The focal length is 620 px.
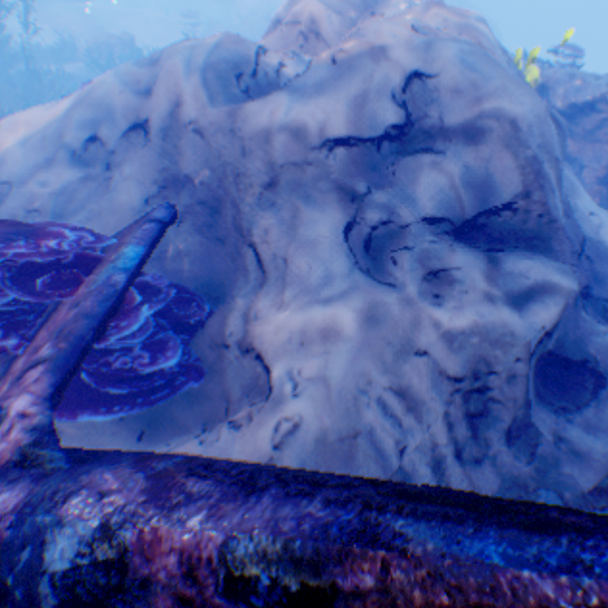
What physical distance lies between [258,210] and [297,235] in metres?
0.53

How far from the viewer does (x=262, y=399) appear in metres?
5.08

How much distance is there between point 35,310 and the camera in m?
5.54

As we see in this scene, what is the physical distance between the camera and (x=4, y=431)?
12.7ft

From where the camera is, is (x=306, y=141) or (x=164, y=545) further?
(x=306, y=141)

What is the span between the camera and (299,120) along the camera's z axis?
5876mm

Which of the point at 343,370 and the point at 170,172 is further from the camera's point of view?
the point at 170,172

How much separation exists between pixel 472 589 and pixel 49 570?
179 cm

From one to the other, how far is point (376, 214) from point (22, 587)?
3.79m

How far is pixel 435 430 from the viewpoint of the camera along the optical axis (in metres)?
4.82

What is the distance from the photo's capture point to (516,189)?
17.7 ft

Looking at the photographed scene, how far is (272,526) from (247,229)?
13.6 ft

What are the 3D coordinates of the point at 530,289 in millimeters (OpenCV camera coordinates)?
(1940, -122, 5045)

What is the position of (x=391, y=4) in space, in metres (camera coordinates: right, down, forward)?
(1.36, -4.68, 9.05)

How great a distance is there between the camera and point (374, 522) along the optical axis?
1883mm

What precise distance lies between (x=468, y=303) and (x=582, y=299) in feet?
8.69

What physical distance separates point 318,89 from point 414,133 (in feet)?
3.52

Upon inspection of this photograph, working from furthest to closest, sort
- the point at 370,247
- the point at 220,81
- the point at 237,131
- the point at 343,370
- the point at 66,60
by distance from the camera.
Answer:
the point at 66,60
the point at 220,81
the point at 237,131
the point at 370,247
the point at 343,370

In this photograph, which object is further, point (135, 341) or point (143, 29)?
point (143, 29)

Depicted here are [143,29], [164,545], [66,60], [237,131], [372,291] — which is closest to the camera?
[164,545]

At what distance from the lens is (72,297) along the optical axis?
502cm

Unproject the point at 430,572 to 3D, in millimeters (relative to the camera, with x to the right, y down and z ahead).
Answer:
(343, 696, 1682)

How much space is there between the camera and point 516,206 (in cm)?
547
